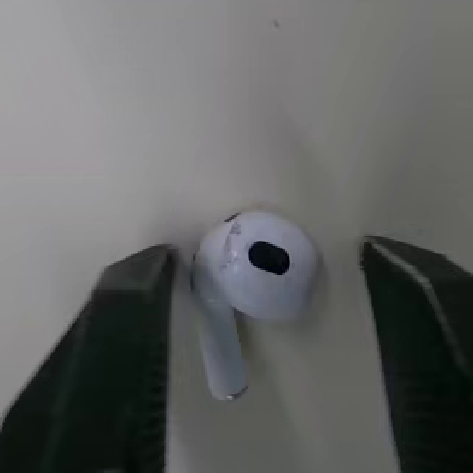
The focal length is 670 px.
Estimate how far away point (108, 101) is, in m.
0.096
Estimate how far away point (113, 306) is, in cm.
7.7
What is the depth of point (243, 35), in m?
0.093
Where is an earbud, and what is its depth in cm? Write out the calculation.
Position in the image: (256, 262)
Edge pixels: (202, 343), (292, 223)
Span in the image = √((292 − 202)² + (343 − 223)²) = 150 px
Actual span ≈ 2.3 cm
Depth = focal length × actual span ÷ span in the image = 670 × 2.3 ÷ 150 = 10.3 cm
